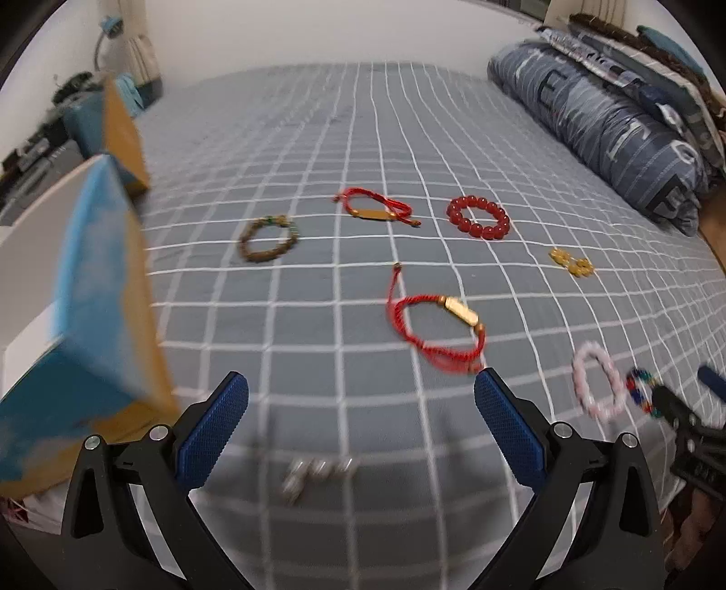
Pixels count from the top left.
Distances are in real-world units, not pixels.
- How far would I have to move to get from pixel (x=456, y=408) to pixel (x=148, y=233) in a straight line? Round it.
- About 14 inches apart.
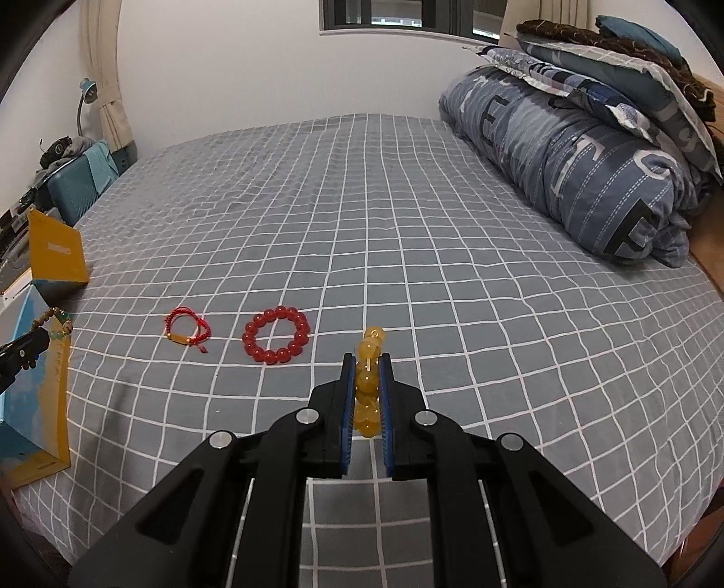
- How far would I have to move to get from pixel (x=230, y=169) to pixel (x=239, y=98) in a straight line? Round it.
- About 17 inches apart.
